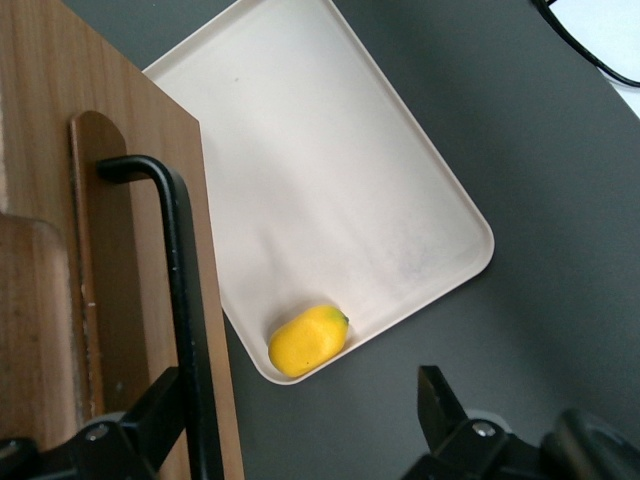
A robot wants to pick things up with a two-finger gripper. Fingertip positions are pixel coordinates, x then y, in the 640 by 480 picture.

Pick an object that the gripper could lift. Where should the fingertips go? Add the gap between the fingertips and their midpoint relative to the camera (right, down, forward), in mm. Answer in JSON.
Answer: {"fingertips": [[292, 306], [331, 368]], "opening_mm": 71, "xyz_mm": [-13, 96, 383]}

